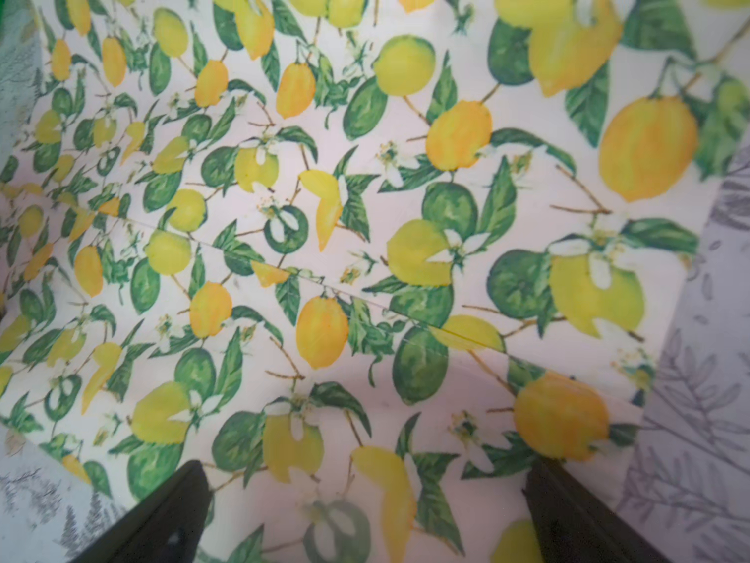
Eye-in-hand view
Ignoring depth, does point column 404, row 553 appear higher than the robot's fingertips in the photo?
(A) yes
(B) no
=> B
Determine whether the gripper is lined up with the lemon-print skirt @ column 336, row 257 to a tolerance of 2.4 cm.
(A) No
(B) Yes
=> A
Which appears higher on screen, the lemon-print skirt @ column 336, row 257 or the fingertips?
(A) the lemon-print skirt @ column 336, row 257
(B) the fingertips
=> A
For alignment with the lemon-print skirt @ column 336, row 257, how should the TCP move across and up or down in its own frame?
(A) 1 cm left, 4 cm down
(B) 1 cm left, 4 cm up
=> B
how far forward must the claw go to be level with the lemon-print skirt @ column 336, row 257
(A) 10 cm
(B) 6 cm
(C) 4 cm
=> B
